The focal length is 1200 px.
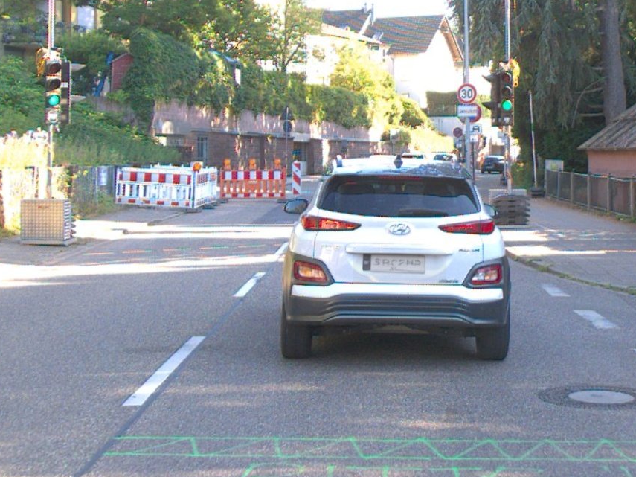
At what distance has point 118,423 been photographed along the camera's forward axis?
7433 mm

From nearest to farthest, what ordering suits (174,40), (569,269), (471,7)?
(569,269) < (471,7) < (174,40)

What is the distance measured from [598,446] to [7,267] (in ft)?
44.7

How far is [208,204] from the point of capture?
36364 mm

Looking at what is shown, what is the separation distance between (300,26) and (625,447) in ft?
239

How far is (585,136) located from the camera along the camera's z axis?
4108cm

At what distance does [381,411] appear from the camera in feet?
25.2

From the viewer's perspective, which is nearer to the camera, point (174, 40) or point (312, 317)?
point (312, 317)

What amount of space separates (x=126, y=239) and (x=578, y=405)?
1696 cm

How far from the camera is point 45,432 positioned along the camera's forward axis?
23.9ft

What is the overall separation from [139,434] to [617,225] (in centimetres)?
1860

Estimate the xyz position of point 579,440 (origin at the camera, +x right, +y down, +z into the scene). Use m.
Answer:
(1.49, 1.10, 6.80)

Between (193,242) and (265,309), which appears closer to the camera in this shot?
(265,309)

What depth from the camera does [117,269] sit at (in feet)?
58.7

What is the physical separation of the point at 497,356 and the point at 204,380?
7.11ft

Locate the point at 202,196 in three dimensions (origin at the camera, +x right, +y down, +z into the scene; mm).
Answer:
(-3309, -1189, 35199)

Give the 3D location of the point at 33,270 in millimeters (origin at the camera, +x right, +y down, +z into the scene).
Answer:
(-4206, 442, 18442)

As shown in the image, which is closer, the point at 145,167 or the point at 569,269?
the point at 569,269

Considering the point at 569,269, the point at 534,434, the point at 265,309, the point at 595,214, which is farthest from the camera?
the point at 595,214

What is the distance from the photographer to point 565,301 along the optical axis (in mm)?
13877

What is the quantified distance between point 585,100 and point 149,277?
27.3m

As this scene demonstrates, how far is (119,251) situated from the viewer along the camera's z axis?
21077mm

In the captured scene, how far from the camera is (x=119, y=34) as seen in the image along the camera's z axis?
57.3 meters
